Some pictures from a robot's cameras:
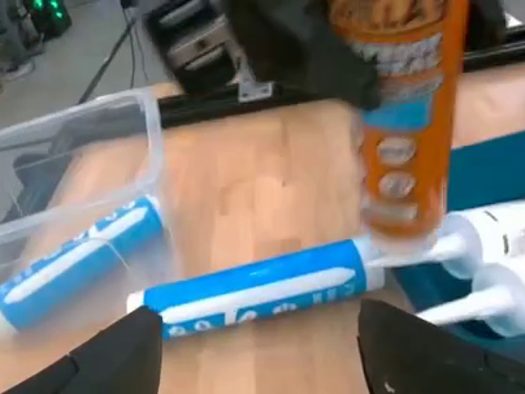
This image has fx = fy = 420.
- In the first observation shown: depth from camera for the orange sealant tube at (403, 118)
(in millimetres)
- Close to 160 mm.
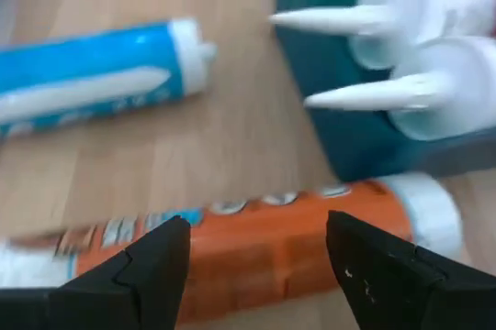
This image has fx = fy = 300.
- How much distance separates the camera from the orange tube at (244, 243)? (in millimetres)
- Its depth is about 125 mm.
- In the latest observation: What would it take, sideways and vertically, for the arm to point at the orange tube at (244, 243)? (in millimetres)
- 3 mm left and 17 mm down in the gripper's own frame.
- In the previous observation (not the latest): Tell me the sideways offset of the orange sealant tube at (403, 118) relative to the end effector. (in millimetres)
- Something like 61 mm right.
